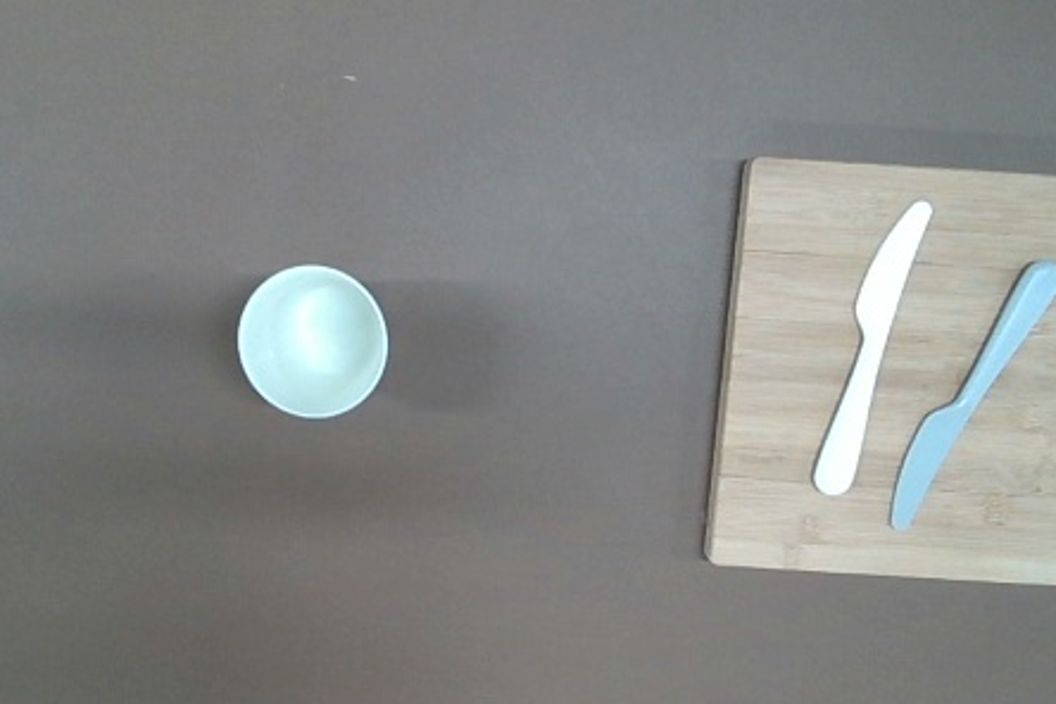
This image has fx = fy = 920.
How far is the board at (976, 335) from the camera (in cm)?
53.8
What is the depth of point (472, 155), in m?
0.53
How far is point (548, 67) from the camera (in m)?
0.52
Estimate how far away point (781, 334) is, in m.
0.53
